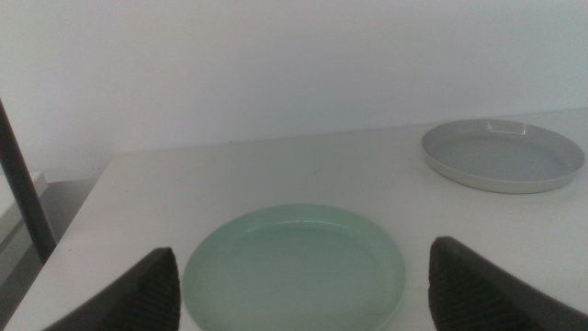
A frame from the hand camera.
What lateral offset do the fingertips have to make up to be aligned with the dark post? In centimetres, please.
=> left: 26.7
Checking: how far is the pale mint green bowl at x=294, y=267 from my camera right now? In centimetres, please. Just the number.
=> 37.8
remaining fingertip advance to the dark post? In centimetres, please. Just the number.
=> 27.6
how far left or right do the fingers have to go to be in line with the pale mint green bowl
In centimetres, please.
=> left: 0.4
